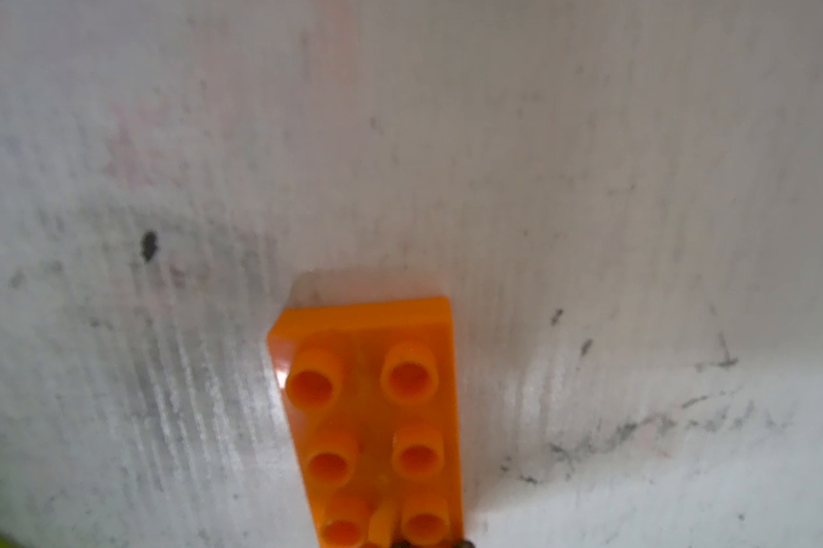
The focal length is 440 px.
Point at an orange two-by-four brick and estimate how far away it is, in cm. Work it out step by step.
Location: (363, 361)
Endpoints: (298, 458), (458, 446)
Apparent size = √((458 − 298)² + (458 − 446)²) = 160 px
Physical size ≈ 3.0 cm
Depth = focal length × physical size ÷ apparent size = 440 × 3.0 ÷ 160 = 8.2 cm
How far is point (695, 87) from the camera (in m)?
0.075
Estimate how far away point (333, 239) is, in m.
0.081
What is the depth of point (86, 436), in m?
0.095
